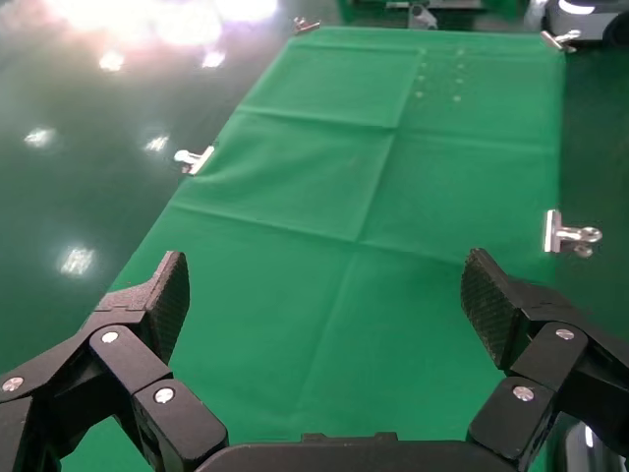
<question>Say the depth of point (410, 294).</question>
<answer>Maybe 58cm.</answer>
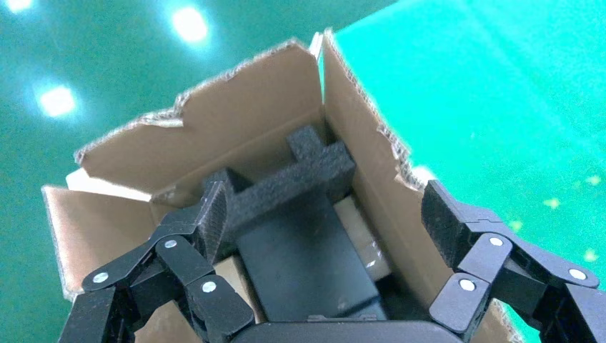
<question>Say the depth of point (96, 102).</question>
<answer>Maybe 53cm.</answer>
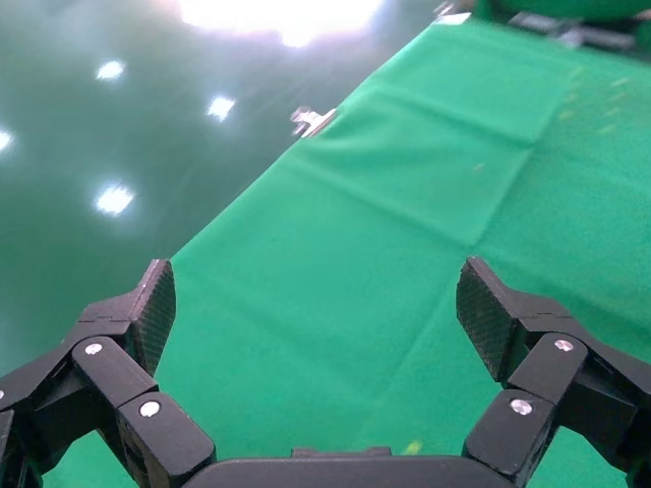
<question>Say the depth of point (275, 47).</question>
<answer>Maybe 90cm.</answer>
